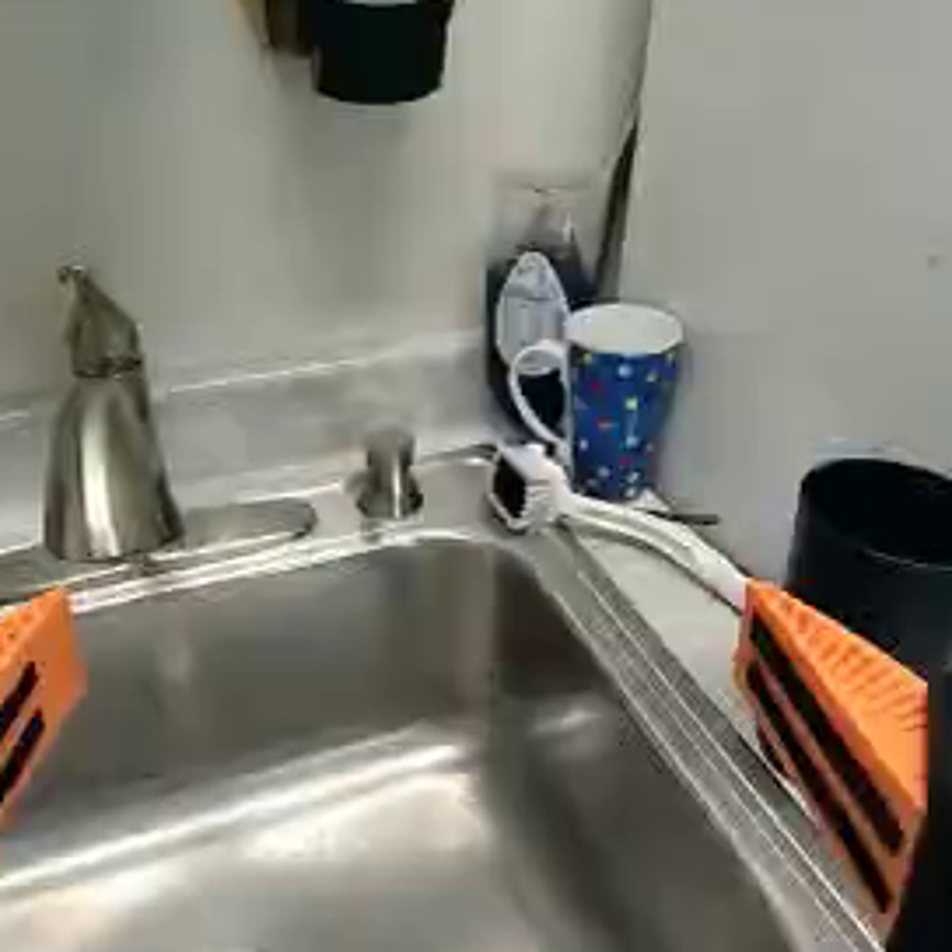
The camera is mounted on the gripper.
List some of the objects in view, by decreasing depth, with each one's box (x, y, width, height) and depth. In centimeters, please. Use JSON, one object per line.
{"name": "clear bottle", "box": [483, 182, 112, 245], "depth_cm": 66.6}
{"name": "white dish brush", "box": [486, 444, 263, 168], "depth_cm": 62.9}
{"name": "blue patterned mug", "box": [508, 301, 174, 199], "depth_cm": 60.6}
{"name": "metal faucet", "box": [46, 266, 136, 298], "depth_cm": 38.2}

